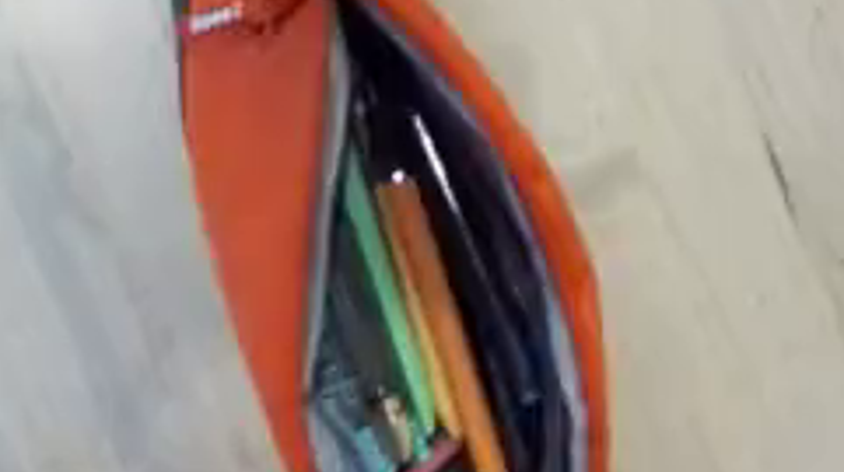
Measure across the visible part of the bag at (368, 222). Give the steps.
True span: about 9.7 cm
Endpoints: (217, 273), (543, 164)
Apparent span = sqrt((543 - 217)^2 + (273 - 164)^2) = 344 px
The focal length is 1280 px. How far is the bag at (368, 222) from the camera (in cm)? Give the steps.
Distance = focal length * true span / apparent span = 1280 * 9.7 / 344 = 36.1 cm
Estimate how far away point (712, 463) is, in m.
0.451
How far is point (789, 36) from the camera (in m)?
0.449
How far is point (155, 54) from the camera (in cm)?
43.3
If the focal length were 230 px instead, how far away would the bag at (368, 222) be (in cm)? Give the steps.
Distance = focal length * true span / apparent span = 230 * 9.7 / 344 = 6.5 cm
